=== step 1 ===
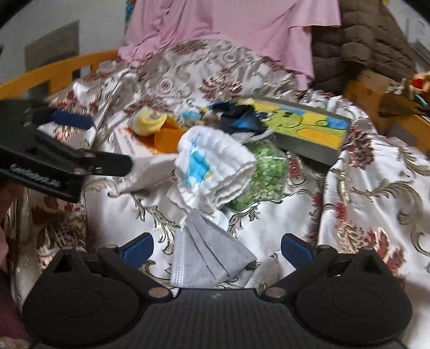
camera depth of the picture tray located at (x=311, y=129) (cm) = 44.5
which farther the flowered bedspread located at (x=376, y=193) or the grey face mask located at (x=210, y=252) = flowered bedspread
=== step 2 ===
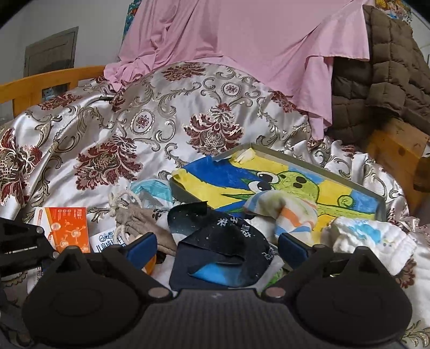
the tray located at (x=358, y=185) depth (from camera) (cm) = 33.0
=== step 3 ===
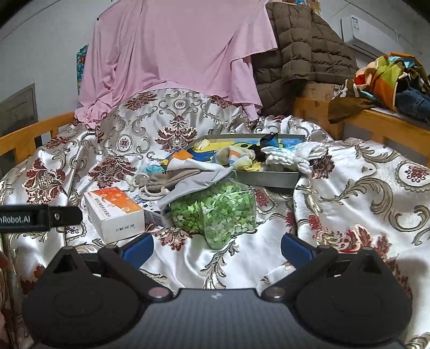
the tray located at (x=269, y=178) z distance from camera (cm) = 37.6
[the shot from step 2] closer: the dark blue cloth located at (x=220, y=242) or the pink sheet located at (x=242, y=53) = dark blue cloth
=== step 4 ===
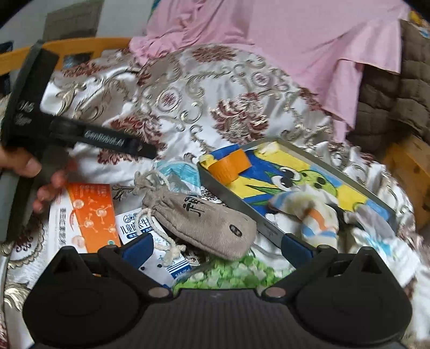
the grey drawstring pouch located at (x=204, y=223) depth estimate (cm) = 19.1
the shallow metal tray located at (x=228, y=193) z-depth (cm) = 28.4
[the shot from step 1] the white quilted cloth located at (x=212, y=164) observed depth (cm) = 24.0
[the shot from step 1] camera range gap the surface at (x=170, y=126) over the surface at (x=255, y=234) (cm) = 6.3
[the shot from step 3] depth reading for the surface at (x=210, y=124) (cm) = 72.4
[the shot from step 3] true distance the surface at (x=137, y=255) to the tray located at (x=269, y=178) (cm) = 31.6
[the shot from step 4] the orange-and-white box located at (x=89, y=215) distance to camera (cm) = 17.1
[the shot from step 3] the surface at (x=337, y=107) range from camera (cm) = 48.2
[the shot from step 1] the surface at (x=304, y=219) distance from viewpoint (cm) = 24.7
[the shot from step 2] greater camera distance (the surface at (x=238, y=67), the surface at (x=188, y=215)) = surface at (x=238, y=67)
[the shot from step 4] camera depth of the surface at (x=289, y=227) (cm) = 25.8
